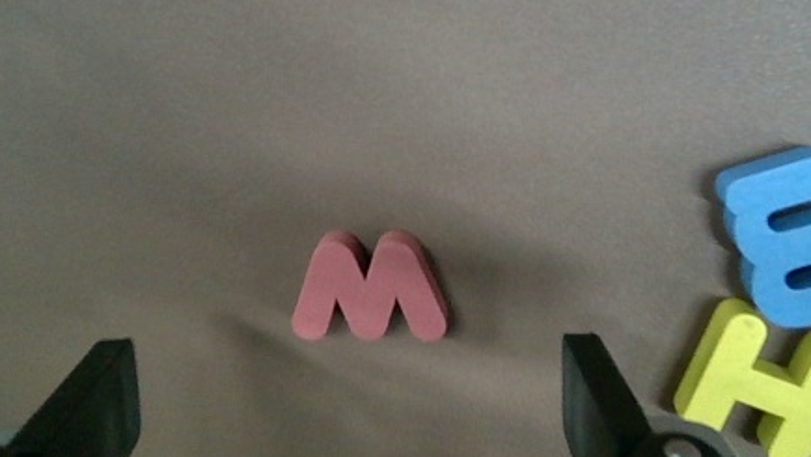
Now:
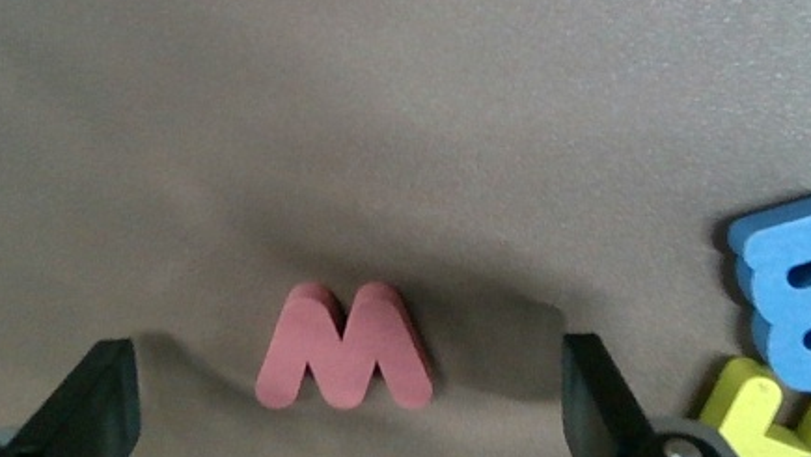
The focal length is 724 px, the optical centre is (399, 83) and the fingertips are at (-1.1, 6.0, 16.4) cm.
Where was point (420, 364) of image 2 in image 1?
[435, 303]
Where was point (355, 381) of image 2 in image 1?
[377, 317]
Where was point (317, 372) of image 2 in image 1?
[345, 308]
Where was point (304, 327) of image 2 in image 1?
[333, 269]
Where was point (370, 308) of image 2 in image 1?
[390, 253]
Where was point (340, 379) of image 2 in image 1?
[365, 315]
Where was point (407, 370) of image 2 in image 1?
[423, 308]
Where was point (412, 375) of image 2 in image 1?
[428, 313]
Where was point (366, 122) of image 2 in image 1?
[383, 88]
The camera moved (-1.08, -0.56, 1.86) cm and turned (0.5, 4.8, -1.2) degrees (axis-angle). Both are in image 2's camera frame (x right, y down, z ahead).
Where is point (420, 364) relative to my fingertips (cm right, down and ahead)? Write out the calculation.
Match in image 1: (435, 303)
Lens distortion: small
Corrected for the turn = (435, 303) rotated by (-0.5, -4.8, 1.2) degrees = (370, 310)
Parallax in y = 310 - 364 = -54 px
Pixels from centre = 310 - 83 = 227 px
Depth = (focal length × move down - pixels from centre × move ahead) / parallax = (724 × (-0.56) - 227 × 1.86) / (-54) = (-405.44 - 422.22) / (-54) = -827.66 / (-54) = 15.3 cm
Right of the camera = (x - centre x) × depth / focal length = (420 - 399) × 15.3 / 724 = 0.4 cm
Down from the camera = (y - centre y) × depth / focal length = (364 - 83) × 15.3 / 724 = 5.9 cm
From the fingertips = (right, down, depth) - fingertips = (0.4, 5.9, 15.3) - (-1.1, 6.0, 16.4) = (1.5, -0.1, -1.1) cm
Between the fingers? yes
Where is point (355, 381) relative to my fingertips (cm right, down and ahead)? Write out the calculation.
Match in image 1: (377, 317)
Lens distortion: small
Corrected for the turn = (377, 317) rotated by (-0.5, -4.8, 1.2) degrees = (311, 324)
Parallax in y = 324 - 381 = -57 px
Pixels from centre = 324 - 83 = 241 px
Depth = (focal length × move down - pixels from centre × move ahead) / parallax = (724 × (-0.56) - 241 × 1.86) / (-57) = (-405.44 - 448.26) / (-57) = -853.7 / (-57) = 15.0 cm
Right of the camera = (x - centre x) × depth / focal length = (355 - 399) × 15.0 / 724 = -0.9 cm
Down from the camera = (y - centre y) × depth / focal length = (381 - 83) × 15.0 / 724 = 6.2 cm
From the fingertips = (right, down, depth) - fingertips = (-0.9, 6.2, 15.0) - (-1.1, 6.0, 16.4) = (0.2, 0.2, -1.4) cm
Between the fingers? yes
